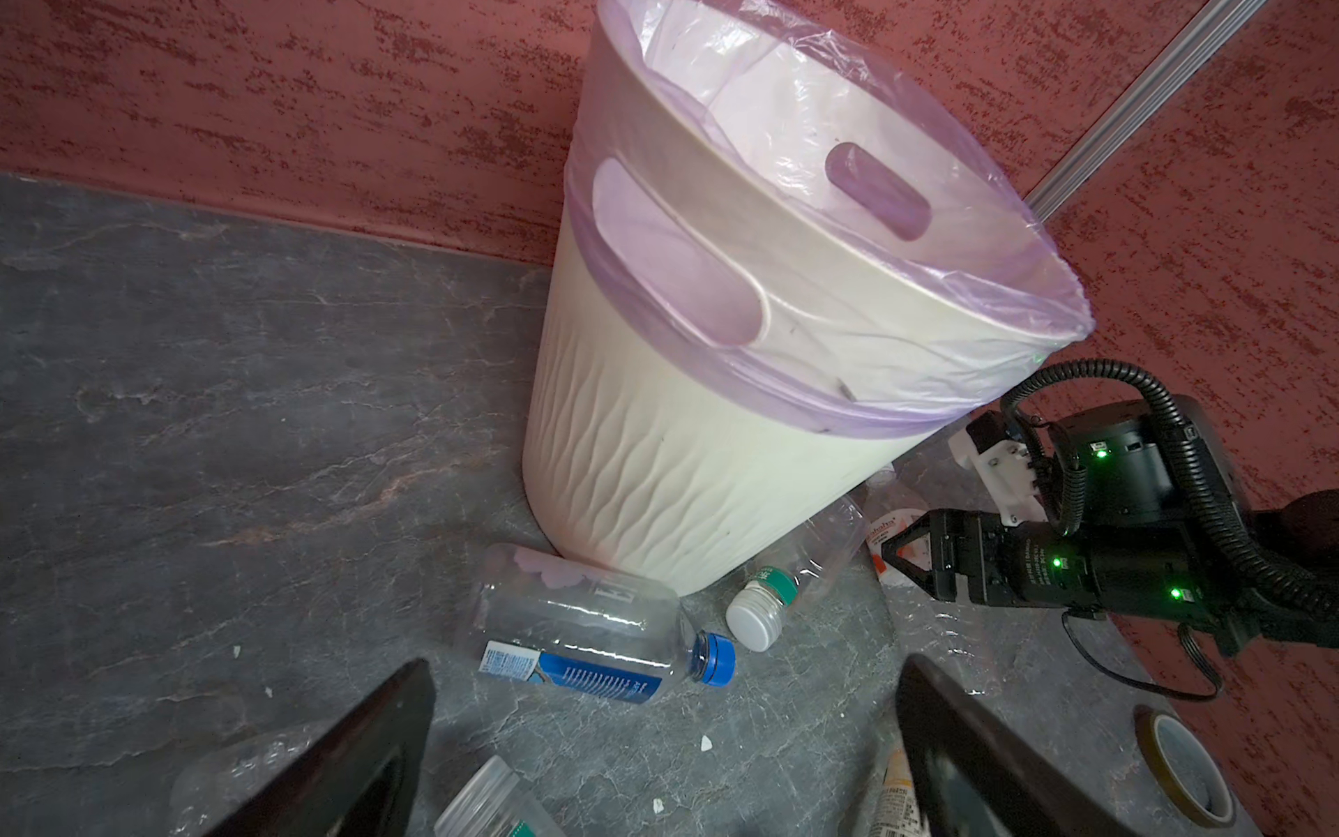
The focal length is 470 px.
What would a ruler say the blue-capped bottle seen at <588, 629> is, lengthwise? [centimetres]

I make the blue-capped bottle seen at <588, 629> about 17.7cm.

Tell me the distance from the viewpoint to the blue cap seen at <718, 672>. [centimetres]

Looks like 31.7cm.

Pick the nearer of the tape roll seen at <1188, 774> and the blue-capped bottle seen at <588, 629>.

The blue-capped bottle, it seems.

